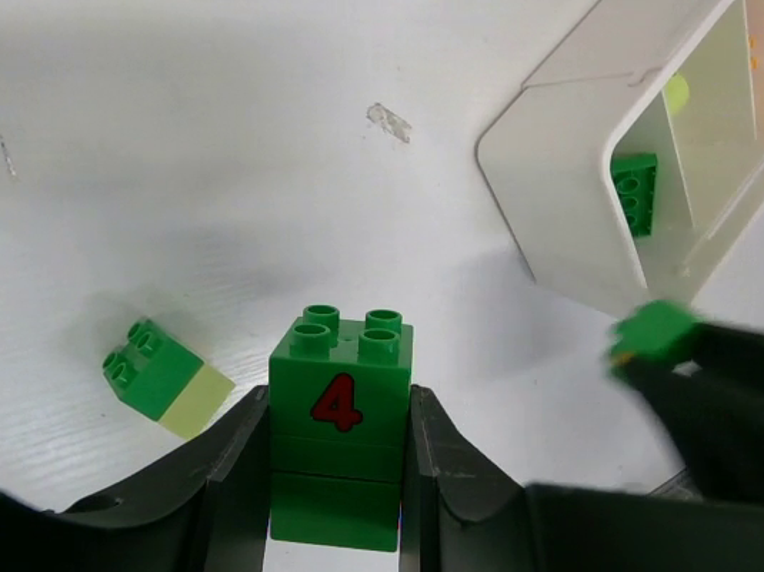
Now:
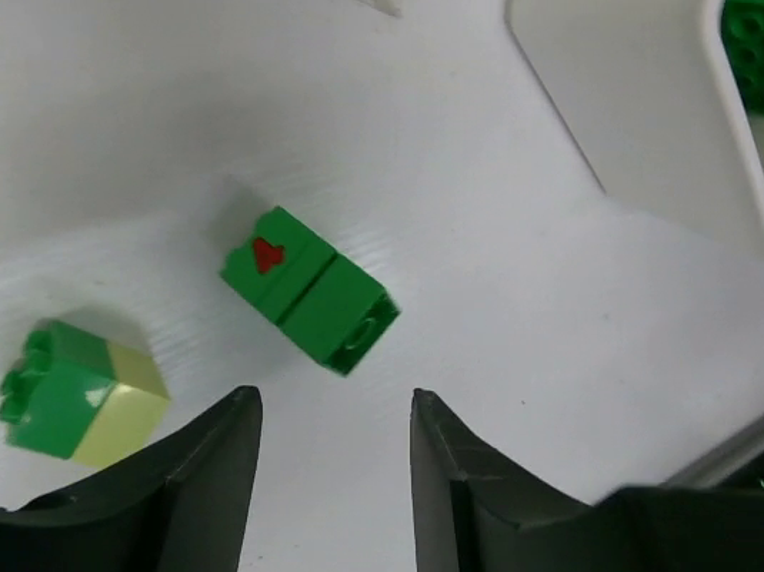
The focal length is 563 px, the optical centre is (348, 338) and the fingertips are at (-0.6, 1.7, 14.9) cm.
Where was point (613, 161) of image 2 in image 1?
[543, 256]
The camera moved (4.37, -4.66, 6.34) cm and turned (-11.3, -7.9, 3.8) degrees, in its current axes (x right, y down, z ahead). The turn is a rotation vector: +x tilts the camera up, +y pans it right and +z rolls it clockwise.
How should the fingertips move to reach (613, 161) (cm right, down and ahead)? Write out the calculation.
Match in image 1: (543, 256)
Lens distortion: small
Without the rotation = (543, 256) rotated by (11.3, 7.9, -3.8) degrees = (638, 111)
Disparity in y = 111 − 161 = -50 px
Pixels from centre = 111 − 338 = -227 px
Depth = (focal length × move down − pixels from centre × move ahead) / disparity = (563 × (-4.66) − (-227) × 6.34) / (-50) = (-2623.58 − (-1439.18)) / (-50) = -1184.4 / (-50) = 23.7 cm
Right of the camera = (x − centre x) × depth / focal length = (613 − 348) × 23.7 / 563 = 11.2 cm
Down from the camera = (y − centre y) × depth / focal length = (161 − 338) × 23.7 / 563 = -7.5 cm
From the fingertips = (right, down, depth) − fingertips = (11.2, -7.5, 23.7) − (-0.6, 1.7, 14.9) = (11.8, -9.2, 8.8) cm
Would closing now pinch that exact spot? no
